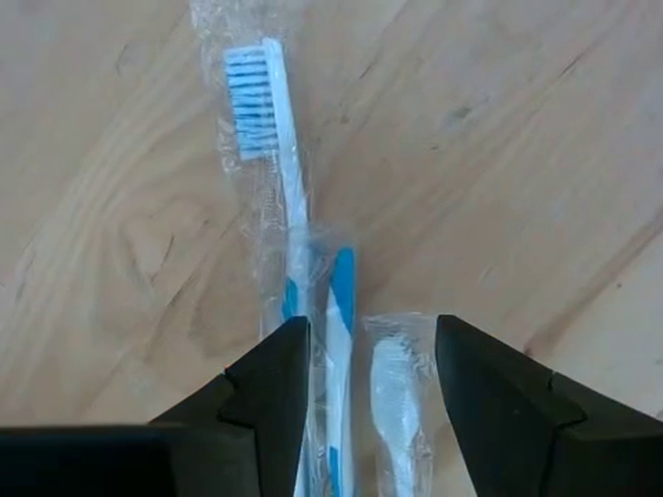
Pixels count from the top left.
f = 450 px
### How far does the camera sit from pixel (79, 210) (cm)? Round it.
14

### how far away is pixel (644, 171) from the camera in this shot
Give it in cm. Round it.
13

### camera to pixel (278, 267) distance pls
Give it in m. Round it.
0.14

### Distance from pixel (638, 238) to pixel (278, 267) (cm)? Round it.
11

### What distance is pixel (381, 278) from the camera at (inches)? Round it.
5

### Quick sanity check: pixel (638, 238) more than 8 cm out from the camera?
Yes

